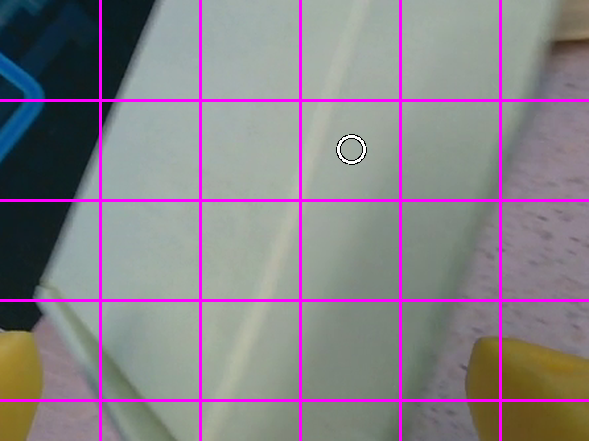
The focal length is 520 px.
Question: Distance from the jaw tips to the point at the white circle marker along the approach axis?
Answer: approx. 9 millimeters

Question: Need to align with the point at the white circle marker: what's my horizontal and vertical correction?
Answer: right: 16 millimeters, up: 38 millimeters

